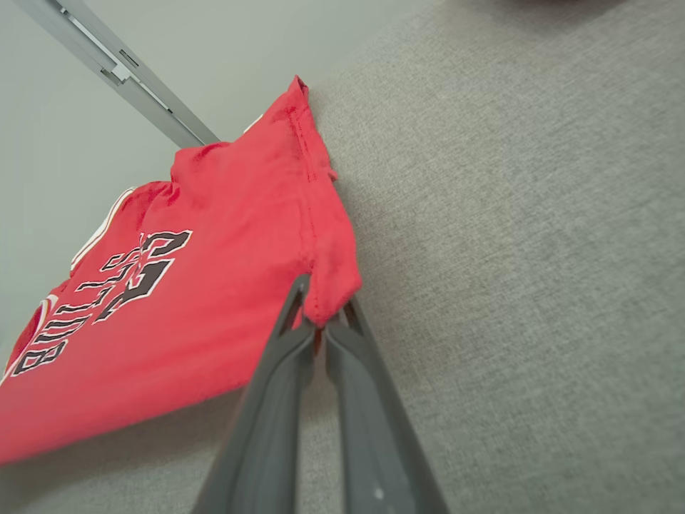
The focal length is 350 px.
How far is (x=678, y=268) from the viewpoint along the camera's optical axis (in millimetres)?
114

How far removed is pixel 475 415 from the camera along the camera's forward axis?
12.0 cm

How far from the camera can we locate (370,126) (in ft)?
0.776

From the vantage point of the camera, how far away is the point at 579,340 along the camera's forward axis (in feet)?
0.384

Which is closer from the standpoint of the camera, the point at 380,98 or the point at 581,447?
the point at 581,447

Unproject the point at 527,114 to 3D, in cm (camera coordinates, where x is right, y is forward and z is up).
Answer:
(8.7, 17.3, 6.7)

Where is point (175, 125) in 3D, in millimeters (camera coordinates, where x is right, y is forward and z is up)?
(-339, 678, 267)

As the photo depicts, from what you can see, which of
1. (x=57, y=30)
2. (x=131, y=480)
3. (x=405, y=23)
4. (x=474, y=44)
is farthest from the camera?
(x=57, y=30)

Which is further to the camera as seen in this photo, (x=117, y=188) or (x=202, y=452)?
(x=117, y=188)

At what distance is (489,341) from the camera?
129 mm

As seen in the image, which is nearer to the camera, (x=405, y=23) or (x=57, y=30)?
(x=405, y=23)

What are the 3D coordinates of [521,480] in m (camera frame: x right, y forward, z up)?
(0.052, 0.107, -0.065)

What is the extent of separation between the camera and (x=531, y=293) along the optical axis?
0.131 meters

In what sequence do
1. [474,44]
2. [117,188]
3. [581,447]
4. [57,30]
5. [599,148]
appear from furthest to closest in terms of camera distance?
1. [117,188]
2. [57,30]
3. [474,44]
4. [599,148]
5. [581,447]

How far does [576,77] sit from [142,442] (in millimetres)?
294

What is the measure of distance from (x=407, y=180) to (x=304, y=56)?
0.574 m

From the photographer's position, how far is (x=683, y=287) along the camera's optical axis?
0.111 metres

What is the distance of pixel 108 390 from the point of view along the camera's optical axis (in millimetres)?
171

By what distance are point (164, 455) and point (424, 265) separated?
166 millimetres

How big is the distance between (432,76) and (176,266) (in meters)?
0.210

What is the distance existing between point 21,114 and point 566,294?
87.7 centimetres

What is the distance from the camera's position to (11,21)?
0.500 meters

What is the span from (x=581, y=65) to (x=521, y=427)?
0.545 ft
